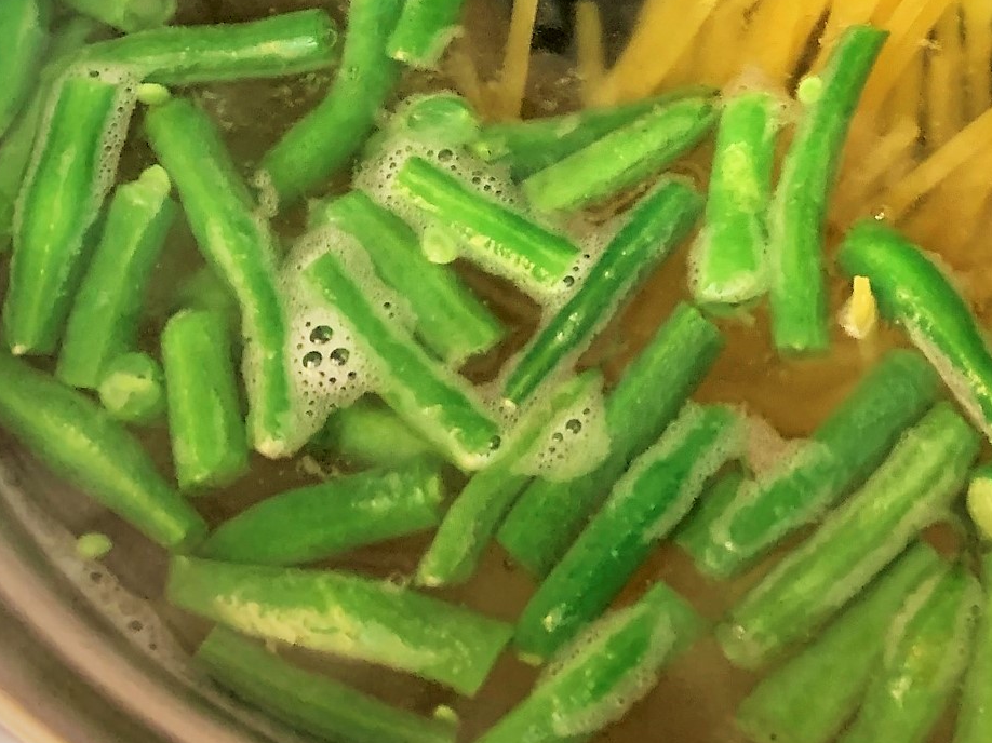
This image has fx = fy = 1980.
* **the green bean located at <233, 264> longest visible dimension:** 5.2 cm.
